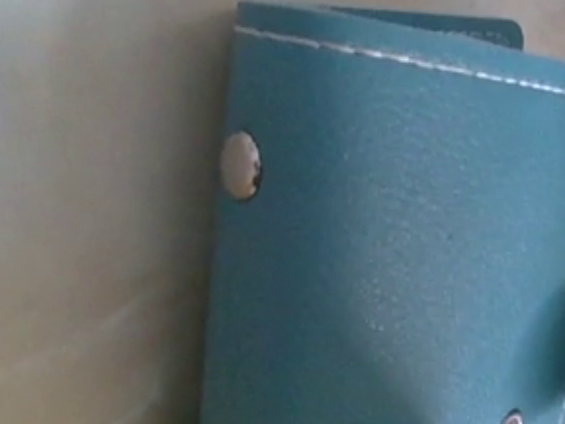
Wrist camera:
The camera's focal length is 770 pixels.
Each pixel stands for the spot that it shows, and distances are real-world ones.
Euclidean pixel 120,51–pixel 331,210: 26 mm
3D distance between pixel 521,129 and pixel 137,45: 42 mm
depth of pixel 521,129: 85 mm
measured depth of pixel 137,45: 80 mm
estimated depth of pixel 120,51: 78 mm
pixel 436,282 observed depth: 83 mm
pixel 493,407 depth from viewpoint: 96 mm
